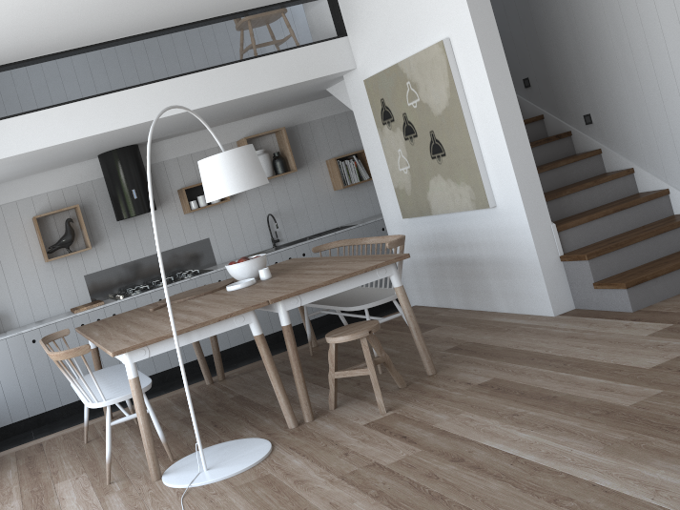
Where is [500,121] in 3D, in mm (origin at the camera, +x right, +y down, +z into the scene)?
(1054, -891, 5751)

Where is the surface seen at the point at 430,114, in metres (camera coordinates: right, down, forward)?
(0.66, -1.05, 6.37)

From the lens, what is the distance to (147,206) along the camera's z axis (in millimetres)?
8045

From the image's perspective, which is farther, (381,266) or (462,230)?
(462,230)

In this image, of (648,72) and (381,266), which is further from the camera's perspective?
(648,72)

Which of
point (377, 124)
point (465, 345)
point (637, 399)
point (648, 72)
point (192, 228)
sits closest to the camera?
point (637, 399)

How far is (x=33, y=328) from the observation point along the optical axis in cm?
745

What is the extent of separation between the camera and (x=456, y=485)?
3.50 metres

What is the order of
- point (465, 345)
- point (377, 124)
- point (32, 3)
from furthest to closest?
point (377, 124), point (465, 345), point (32, 3)

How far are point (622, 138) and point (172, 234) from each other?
4.34 metres

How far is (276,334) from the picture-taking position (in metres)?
8.37

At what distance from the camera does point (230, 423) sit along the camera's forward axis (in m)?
5.33

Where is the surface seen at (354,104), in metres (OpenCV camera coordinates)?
(0.12, -1.34, 7.54)

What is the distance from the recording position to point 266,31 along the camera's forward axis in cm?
706

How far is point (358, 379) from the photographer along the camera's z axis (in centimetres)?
558

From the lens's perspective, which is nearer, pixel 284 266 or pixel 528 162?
pixel 528 162

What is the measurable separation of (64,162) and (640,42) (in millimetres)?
5000

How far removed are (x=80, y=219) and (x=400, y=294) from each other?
4.01 m

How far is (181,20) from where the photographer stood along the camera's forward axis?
6.55 meters

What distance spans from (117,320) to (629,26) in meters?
4.18

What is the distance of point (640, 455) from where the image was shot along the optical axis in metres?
3.37

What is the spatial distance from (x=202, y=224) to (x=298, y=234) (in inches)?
41.8

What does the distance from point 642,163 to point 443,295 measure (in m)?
1.82
